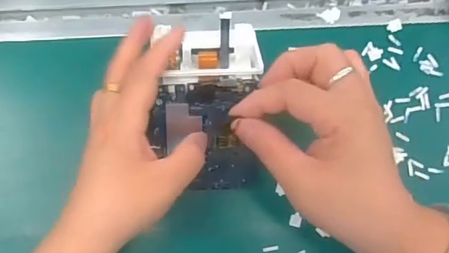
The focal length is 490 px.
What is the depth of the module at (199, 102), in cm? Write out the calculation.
Edge pixels: (222, 15), (211, 188)
Real span ≈ 12.3 cm
Span in the image = √((222 - 211)² + (188 - 15)²) = 173 px
Depth = focal length · real span / span in the image = 490 · 12.3 / 173 = 34.8 cm
